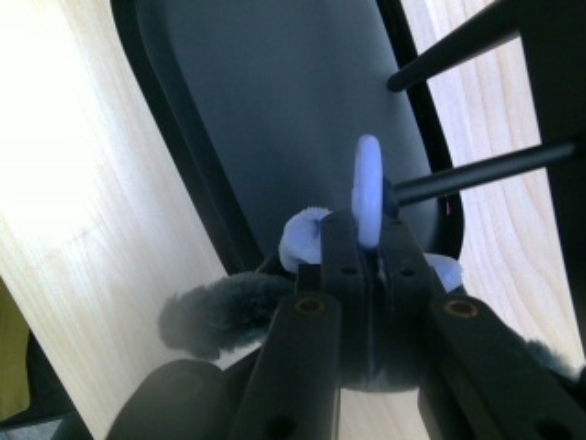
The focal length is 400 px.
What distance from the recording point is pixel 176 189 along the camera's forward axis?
276 millimetres

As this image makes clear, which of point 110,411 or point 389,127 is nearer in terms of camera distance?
point 389,127

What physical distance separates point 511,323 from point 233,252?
213mm

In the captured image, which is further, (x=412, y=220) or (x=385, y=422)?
(x=385, y=422)

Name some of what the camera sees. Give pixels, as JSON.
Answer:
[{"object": "pale lilac ring", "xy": [365, 187]}]

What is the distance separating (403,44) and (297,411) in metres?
0.239

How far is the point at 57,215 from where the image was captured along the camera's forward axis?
11.26 inches

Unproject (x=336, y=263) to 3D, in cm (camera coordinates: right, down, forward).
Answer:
(0.9, 0.9, 8.4)

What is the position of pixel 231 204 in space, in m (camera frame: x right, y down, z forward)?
(-0.041, -0.011, 0.275)

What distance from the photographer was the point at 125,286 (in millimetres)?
295

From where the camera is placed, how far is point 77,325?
1.002 feet

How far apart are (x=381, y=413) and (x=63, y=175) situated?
0.291 meters

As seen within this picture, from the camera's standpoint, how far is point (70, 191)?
0.923ft

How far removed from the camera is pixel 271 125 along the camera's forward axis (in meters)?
0.261

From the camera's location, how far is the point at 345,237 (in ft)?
0.322

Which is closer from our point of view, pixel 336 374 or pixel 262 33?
pixel 336 374

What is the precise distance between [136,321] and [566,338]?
1.062 feet

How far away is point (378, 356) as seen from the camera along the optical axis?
8.0cm
